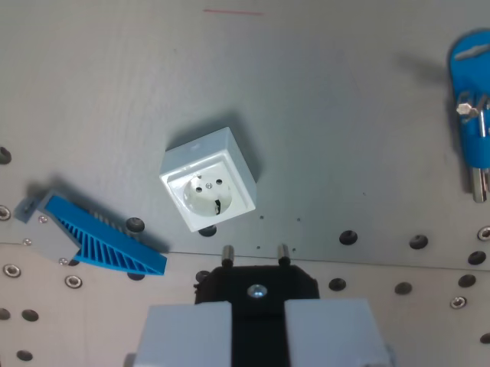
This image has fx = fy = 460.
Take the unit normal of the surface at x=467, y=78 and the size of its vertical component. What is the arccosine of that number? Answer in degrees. 11
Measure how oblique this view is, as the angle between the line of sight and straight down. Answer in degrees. 29
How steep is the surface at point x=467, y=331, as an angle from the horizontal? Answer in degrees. 0
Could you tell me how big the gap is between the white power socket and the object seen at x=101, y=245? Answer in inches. 2.6
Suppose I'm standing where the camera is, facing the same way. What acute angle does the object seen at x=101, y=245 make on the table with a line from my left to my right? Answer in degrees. 38
